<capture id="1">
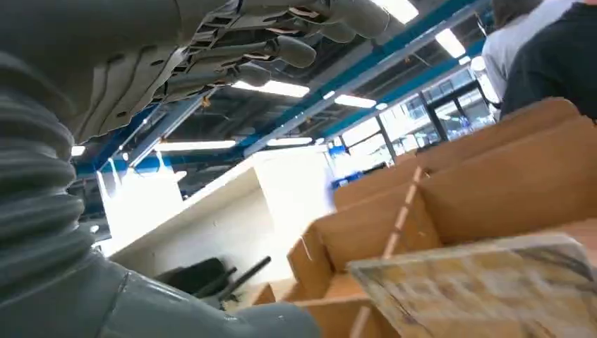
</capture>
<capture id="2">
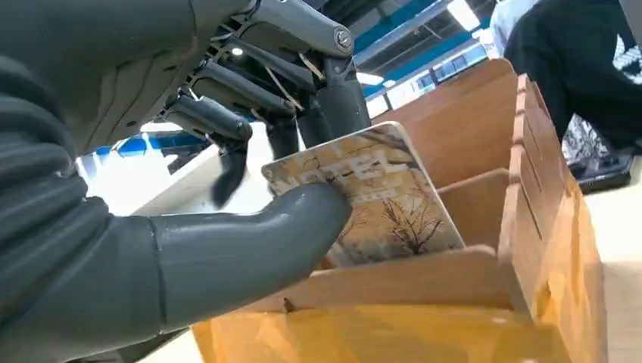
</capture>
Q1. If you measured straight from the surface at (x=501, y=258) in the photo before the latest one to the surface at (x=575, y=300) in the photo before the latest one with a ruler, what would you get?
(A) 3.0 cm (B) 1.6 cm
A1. B

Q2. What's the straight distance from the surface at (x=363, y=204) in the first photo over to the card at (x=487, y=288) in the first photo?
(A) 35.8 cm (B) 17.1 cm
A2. B

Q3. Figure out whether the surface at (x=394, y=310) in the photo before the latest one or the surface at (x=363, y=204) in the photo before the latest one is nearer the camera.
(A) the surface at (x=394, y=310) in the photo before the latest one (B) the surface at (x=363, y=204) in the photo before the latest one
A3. A

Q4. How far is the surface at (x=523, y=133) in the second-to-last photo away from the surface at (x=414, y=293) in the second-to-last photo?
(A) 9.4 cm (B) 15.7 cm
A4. B

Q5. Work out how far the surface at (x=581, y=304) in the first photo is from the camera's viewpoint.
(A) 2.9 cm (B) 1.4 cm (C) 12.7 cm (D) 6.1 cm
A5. D

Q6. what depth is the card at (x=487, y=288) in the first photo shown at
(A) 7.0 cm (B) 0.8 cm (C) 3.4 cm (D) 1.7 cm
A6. A

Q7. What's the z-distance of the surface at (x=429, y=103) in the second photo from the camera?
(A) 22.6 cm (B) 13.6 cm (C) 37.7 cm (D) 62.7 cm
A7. A

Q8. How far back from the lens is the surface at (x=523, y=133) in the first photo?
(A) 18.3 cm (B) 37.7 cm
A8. A

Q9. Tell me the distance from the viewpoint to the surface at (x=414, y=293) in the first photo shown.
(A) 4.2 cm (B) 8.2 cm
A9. B

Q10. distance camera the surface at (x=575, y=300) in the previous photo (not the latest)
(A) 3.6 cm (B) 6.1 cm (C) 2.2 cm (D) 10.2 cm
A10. B

